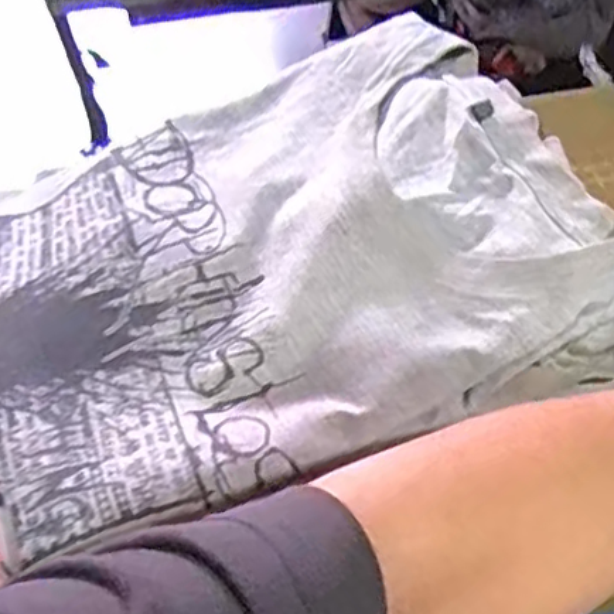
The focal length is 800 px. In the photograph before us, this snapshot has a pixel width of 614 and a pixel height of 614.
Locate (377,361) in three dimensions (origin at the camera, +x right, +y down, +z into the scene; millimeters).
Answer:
(28, 22, 320)

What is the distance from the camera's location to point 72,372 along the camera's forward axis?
1.106ft

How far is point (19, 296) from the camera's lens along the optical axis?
14.45 inches

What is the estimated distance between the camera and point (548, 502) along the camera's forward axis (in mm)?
219

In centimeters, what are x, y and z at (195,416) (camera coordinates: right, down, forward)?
(-4.5, 4.5, 32.4)

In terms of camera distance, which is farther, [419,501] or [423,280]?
[423,280]

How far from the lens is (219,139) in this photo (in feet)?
1.393

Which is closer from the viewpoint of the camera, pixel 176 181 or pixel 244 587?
pixel 244 587

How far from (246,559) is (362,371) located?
13.9 cm

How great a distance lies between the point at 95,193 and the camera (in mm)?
403

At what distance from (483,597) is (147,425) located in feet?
0.524

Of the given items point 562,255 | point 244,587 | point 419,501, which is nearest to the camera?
point 244,587

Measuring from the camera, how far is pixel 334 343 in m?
0.330

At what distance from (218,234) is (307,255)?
0.159 feet

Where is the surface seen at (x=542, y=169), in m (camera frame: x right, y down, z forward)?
(0.101, -0.059, 0.347)

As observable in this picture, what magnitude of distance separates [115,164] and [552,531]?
291mm

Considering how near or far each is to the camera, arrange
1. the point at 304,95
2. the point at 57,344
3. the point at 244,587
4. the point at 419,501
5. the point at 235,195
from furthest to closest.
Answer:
the point at 304,95 → the point at 235,195 → the point at 57,344 → the point at 419,501 → the point at 244,587

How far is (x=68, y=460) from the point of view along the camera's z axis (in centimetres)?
31.0

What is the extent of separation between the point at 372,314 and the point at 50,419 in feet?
0.451

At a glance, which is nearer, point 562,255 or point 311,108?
point 562,255

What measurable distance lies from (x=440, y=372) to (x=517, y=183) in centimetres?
9.0

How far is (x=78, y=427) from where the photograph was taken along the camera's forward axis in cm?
32.0

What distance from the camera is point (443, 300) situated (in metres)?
0.325
